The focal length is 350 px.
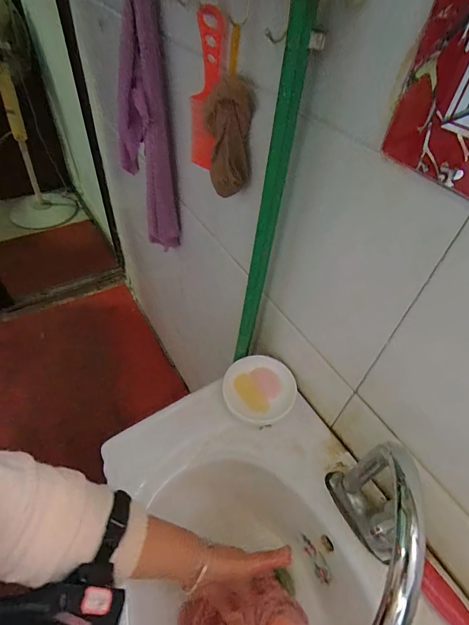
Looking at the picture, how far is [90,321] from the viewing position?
170.5 cm

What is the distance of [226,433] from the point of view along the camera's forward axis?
58.9cm

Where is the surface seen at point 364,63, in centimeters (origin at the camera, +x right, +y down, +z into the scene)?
(14.2, -27.3, 38.0)

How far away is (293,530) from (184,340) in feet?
4.561

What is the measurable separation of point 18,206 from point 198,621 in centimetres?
255.4

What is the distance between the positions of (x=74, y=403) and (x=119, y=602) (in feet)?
4.107

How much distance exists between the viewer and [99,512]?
0.348 m

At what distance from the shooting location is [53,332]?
5.405 ft

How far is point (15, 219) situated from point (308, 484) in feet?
8.239

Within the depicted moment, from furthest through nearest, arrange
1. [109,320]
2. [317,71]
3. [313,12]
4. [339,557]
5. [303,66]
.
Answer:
[109,320], [339,557], [317,71], [303,66], [313,12]

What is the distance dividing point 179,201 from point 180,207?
1.8 cm

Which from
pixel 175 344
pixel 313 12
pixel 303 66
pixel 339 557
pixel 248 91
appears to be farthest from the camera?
pixel 175 344

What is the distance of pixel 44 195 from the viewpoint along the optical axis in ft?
8.004

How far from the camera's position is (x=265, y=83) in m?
0.434

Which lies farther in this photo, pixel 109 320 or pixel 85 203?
pixel 85 203

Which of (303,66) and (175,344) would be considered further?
(175,344)

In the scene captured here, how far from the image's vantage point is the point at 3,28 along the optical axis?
6.349 ft

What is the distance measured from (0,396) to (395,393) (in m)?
1.508

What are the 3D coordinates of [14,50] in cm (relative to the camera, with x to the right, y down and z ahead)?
(-113.0, -134.6, 177.9)

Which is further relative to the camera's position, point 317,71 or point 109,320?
point 109,320

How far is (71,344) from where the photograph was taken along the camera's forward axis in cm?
161.8

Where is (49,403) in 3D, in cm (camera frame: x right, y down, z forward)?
(-76.5, 37.6, 143.1)

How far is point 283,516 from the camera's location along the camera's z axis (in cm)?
57.4
